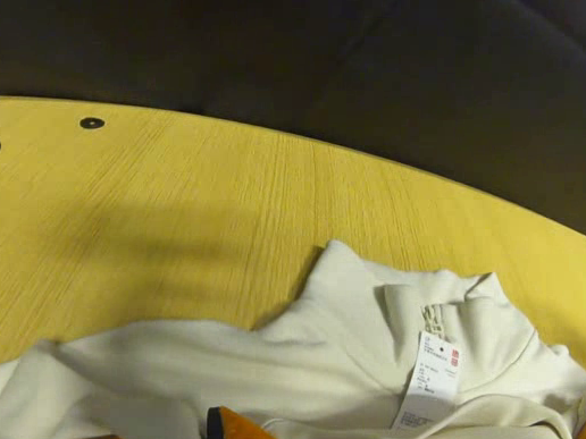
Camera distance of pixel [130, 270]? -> 8.1 inches
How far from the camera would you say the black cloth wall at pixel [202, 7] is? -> 9.8 inches
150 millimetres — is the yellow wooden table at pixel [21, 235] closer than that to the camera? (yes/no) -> no
